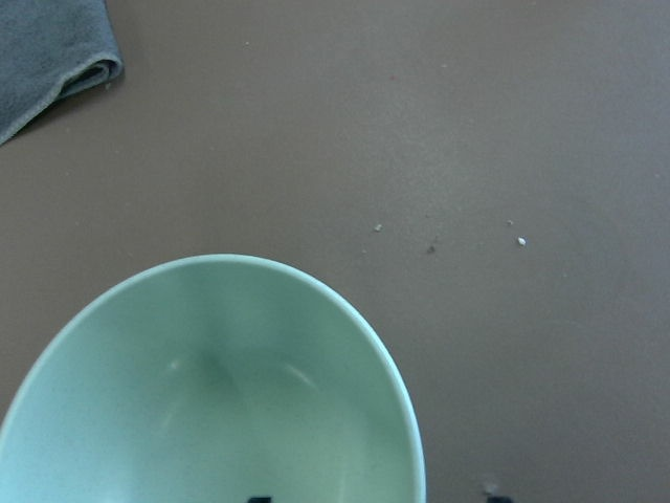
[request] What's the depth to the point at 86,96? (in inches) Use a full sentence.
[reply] Relative to the camera, the point at 86,96 sits at a depth of 11 inches.
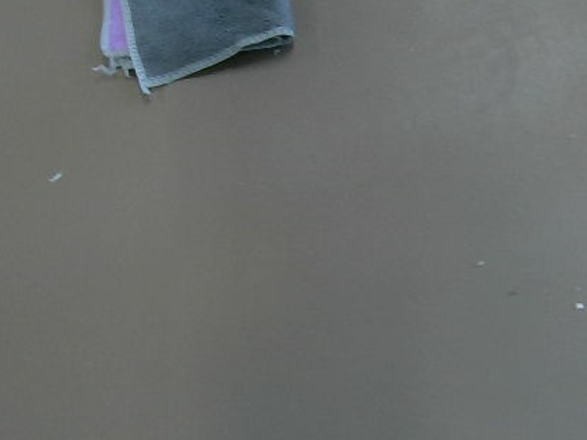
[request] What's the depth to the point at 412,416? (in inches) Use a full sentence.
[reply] Relative to the camera, the point at 412,416 sits at a depth of 15 inches.
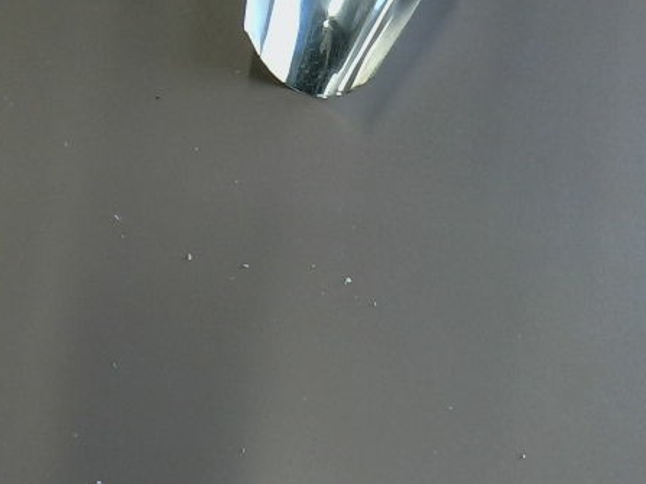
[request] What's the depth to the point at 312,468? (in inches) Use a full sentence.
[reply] Relative to the camera, the point at 312,468 sits at a depth of 13 inches.
